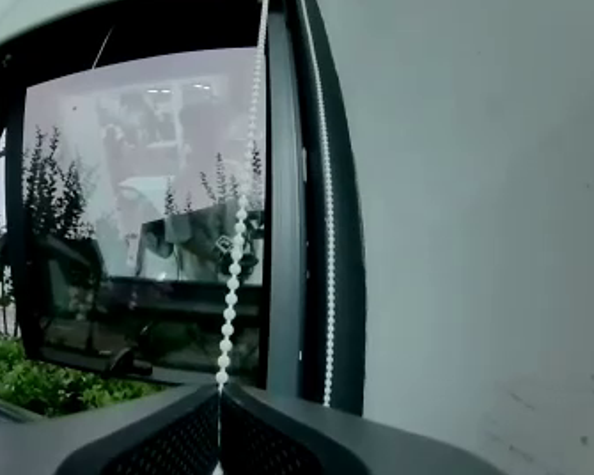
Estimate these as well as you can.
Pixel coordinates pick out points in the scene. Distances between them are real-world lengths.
point <286, 41> to point <55, 204> straight line: 57 cm
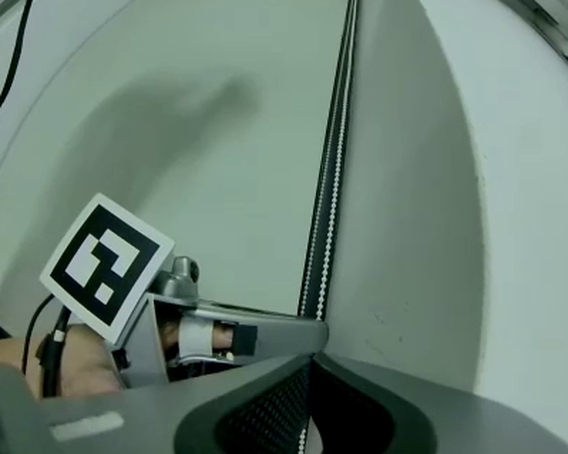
point <251, 141> to point <274, 167> straight line: 5 cm
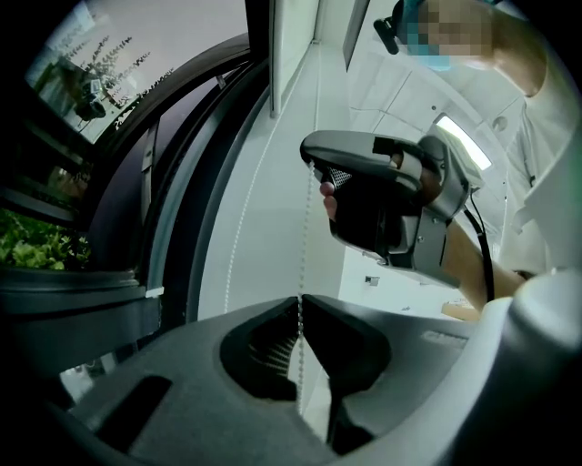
point <352, 157> to point <279, 354> straight line: 15 cm
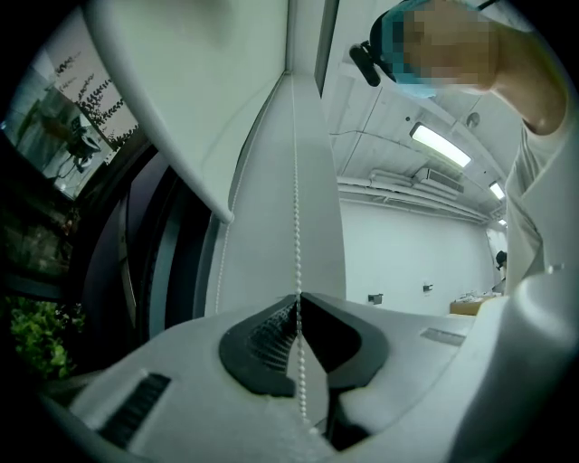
point <334, 287> to point <388, 272> straight line: 204 cm
